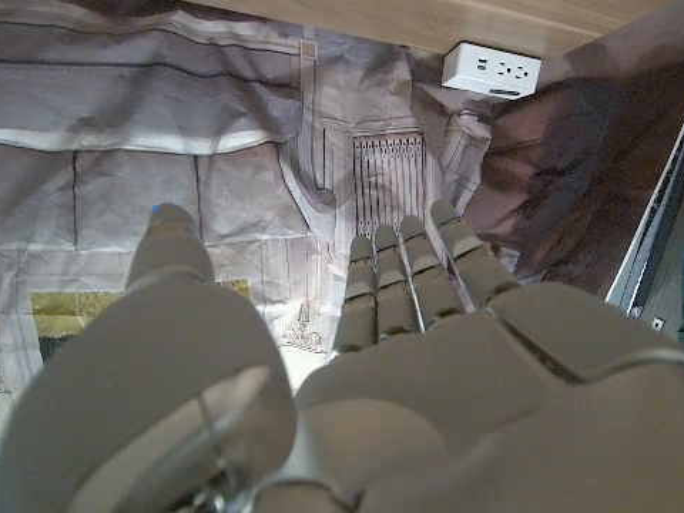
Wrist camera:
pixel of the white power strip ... (493, 66)
